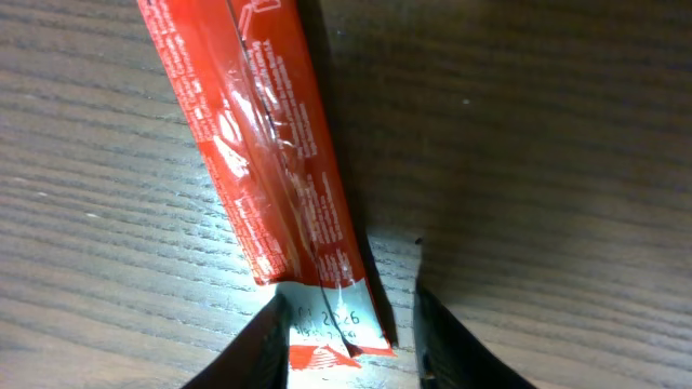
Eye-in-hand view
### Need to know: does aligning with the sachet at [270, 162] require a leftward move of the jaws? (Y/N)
Y

